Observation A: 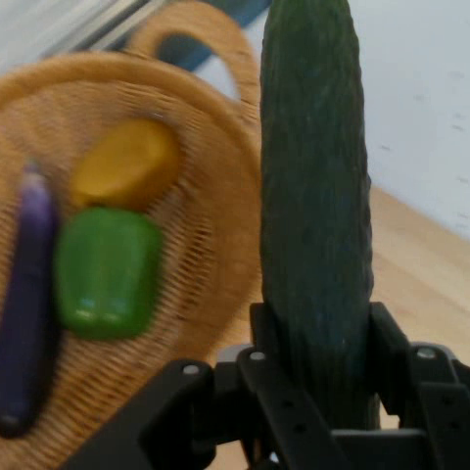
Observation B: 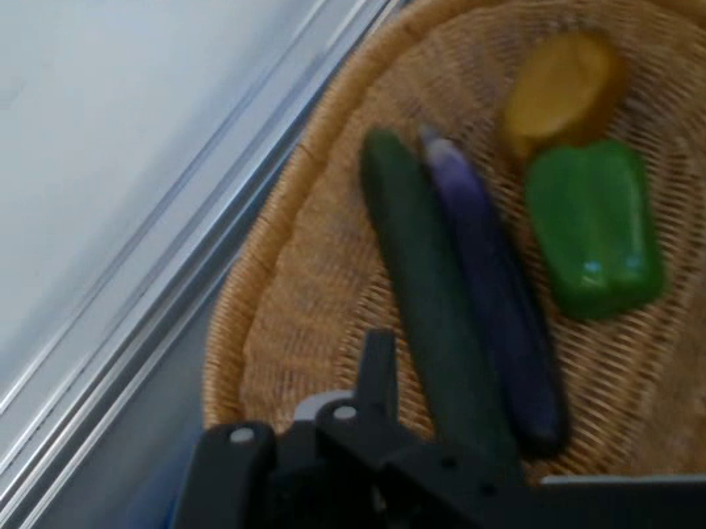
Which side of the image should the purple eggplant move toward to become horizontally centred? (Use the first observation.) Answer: right
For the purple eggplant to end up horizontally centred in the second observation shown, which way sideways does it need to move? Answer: left
